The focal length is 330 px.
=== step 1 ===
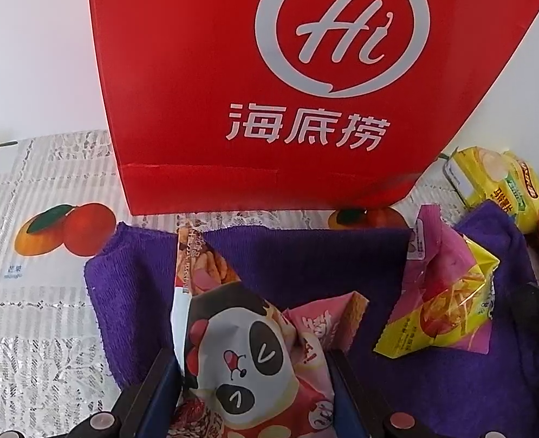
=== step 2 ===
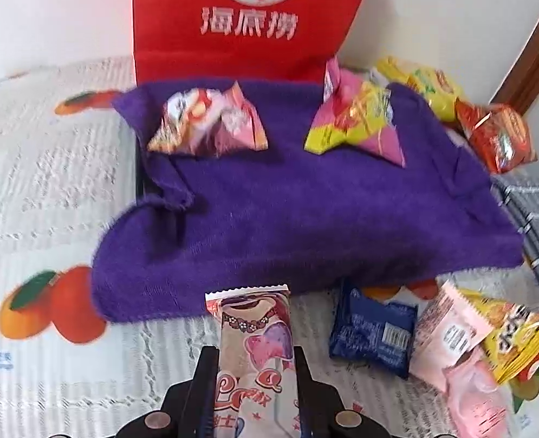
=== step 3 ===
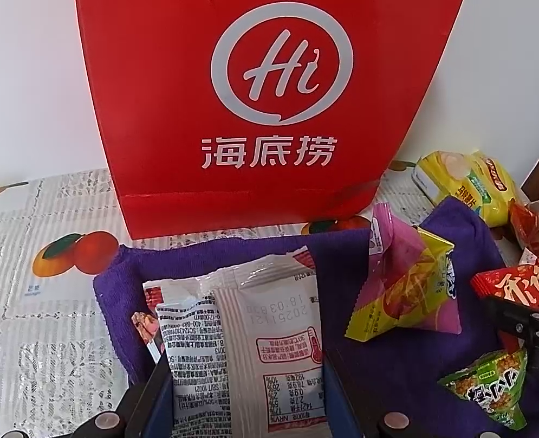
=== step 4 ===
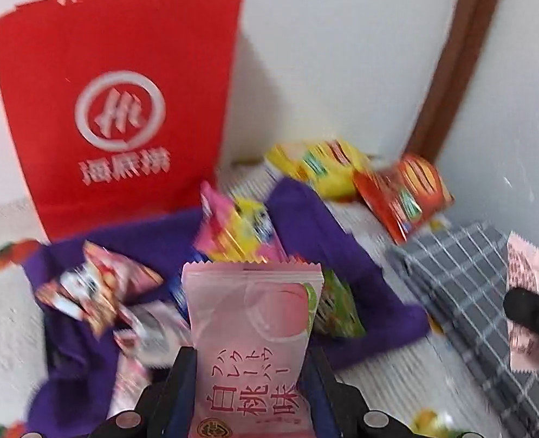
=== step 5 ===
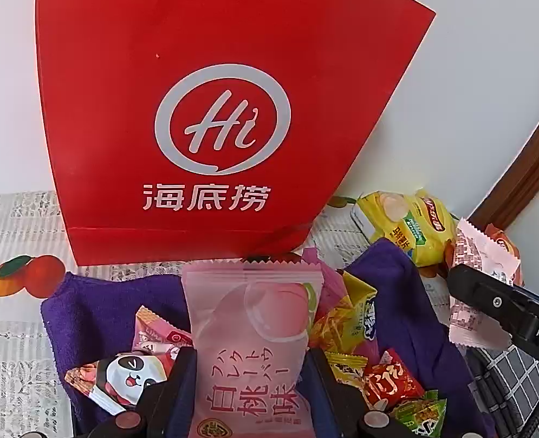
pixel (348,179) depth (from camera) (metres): 0.449
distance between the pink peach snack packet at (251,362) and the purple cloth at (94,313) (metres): 0.166
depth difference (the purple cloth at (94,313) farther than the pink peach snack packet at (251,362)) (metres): 0.109
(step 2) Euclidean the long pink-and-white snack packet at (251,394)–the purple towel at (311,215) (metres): 0.184
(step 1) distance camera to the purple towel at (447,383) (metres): 0.188
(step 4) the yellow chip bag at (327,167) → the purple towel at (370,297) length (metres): 0.211
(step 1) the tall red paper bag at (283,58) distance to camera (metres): 0.145
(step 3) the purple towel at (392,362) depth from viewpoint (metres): 0.216
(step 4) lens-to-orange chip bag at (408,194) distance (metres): 0.461
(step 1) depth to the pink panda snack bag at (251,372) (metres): 0.087
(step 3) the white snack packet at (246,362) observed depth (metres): 0.100
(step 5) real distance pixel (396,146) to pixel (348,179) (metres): 0.083
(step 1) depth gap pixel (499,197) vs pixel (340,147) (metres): 0.082
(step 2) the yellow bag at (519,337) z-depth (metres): 0.181
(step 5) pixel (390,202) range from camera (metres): 0.393
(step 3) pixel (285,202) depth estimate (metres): 0.276
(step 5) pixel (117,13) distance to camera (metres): 0.128
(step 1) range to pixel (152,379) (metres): 0.084
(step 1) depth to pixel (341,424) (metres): 0.082
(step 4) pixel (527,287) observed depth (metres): 0.137
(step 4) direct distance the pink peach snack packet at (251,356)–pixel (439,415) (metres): 0.271
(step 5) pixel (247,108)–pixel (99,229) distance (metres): 0.151
